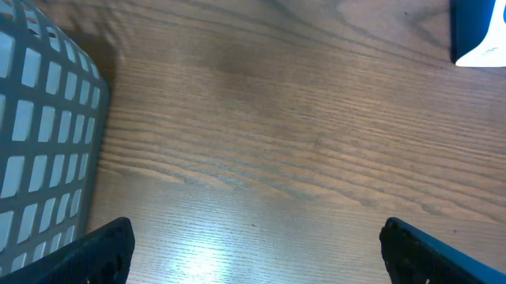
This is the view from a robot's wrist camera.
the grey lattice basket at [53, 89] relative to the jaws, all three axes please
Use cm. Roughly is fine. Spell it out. Fifteen centimetres left, two centimetres up and twelve centimetres forward
